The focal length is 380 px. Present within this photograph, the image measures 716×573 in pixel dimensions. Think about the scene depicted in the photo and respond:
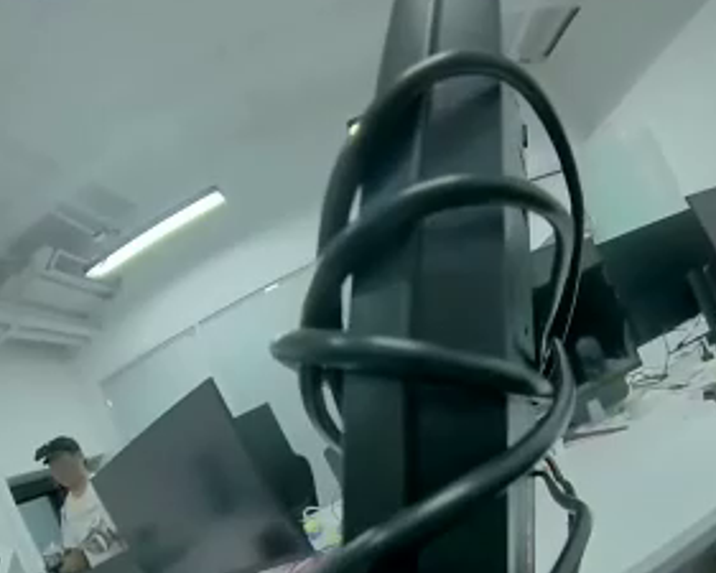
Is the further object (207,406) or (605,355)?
(605,355)

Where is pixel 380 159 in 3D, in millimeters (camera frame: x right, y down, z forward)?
(4, -29, 90)

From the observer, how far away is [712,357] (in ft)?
2.34

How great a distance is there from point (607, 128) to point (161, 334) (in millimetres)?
4434

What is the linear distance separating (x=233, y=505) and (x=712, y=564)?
1531 mm

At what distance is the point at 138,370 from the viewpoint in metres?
3.47

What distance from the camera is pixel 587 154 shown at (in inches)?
137.67

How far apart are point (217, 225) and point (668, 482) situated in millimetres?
3821

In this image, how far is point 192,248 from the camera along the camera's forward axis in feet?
12.08

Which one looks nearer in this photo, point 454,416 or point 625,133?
point 454,416

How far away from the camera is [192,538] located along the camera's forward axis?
0.74 metres

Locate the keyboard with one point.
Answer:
(454, 245)

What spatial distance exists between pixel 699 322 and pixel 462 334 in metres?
1.62

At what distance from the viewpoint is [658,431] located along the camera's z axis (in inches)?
22.05

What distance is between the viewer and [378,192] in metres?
0.09

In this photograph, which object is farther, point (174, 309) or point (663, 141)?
point (174, 309)

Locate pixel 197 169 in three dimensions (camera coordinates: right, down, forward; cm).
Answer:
(-140.5, -103.6, 352.2)

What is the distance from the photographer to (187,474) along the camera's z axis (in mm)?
724
